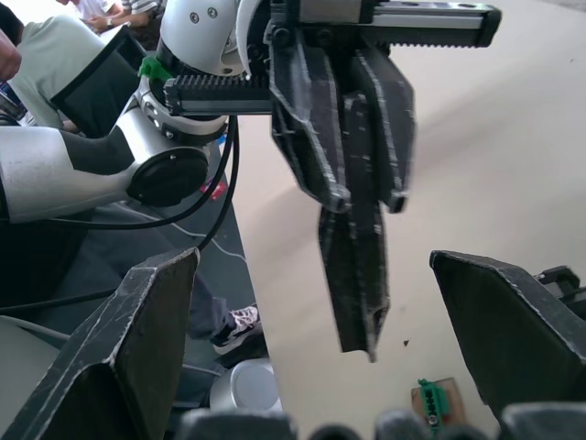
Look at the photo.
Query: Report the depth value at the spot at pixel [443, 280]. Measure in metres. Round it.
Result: 0.09 metres
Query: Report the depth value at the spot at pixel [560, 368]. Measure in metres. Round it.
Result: 0.06 metres
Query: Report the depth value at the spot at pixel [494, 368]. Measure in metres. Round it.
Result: 0.08 metres
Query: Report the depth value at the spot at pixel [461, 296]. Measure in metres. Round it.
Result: 0.09 metres
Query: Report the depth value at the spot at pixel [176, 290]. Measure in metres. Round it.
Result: 0.08 metres
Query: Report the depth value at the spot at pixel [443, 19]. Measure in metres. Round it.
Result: 0.12 metres
